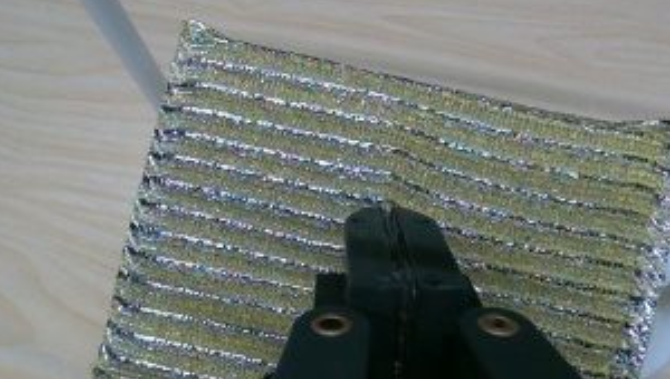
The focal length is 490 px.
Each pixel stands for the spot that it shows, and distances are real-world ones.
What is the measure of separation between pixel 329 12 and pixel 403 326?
208mm

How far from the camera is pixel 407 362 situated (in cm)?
7.7

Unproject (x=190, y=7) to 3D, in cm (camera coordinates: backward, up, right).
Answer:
(-26.8, 9.7, -7.7)

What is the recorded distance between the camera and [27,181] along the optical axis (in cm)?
22.2

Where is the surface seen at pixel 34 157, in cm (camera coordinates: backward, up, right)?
(-22.9, 1.5, -14.0)

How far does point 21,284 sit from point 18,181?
52 mm

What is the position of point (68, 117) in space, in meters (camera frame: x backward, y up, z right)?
(-0.239, 0.035, -0.129)

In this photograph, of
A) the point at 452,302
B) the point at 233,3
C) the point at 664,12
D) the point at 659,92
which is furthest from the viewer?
the point at 233,3

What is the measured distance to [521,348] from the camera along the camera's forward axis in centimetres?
6.4

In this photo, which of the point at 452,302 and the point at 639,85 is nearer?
the point at 452,302

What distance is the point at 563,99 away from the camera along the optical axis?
0.209 meters

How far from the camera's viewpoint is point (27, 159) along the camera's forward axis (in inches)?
9.00

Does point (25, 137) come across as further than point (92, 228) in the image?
Yes

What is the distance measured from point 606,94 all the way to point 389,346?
0.181 m

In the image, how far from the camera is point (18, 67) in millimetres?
261

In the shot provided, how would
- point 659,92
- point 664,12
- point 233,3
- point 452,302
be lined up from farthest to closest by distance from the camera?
point 233,3
point 664,12
point 659,92
point 452,302

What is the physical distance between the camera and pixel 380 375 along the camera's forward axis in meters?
0.078

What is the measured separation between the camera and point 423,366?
0.247 feet

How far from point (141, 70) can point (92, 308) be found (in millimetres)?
105

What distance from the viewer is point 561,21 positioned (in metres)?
0.231

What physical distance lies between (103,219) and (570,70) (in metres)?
0.213

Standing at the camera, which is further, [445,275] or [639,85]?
[639,85]
